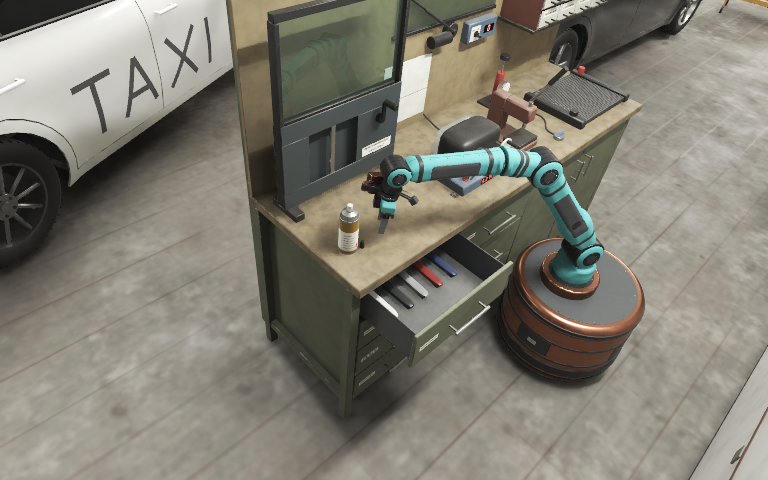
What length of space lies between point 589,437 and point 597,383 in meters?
0.299

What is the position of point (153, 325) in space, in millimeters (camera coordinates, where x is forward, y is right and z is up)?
(2563, -1115, -414)

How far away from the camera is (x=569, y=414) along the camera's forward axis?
2414 millimetres

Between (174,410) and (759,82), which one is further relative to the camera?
(759,82)

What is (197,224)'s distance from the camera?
309.1 centimetres

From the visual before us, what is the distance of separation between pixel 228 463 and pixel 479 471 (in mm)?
1021

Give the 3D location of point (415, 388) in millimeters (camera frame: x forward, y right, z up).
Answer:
(2441, 145, -684)

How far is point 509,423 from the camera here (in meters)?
2.356

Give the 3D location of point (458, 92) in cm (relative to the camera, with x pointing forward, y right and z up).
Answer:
(255.4, 35.9, 71.1)

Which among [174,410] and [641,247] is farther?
[641,247]

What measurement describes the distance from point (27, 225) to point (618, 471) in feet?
10.058

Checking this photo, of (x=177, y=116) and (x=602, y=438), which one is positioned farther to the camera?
(x=177, y=116)

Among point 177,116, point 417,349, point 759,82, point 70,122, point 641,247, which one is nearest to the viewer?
point 417,349

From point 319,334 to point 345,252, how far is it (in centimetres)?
55.3

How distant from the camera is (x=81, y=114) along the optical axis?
2810mm

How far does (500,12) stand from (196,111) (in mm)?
2467

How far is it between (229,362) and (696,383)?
7.398ft

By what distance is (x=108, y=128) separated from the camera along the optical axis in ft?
9.966

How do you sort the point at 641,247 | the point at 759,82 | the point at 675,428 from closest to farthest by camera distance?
1. the point at 675,428
2. the point at 641,247
3. the point at 759,82

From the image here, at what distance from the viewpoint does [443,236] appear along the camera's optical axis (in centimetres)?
190.2

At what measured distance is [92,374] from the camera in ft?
7.709

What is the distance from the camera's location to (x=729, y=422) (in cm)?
229.9

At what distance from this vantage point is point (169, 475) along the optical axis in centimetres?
207.0
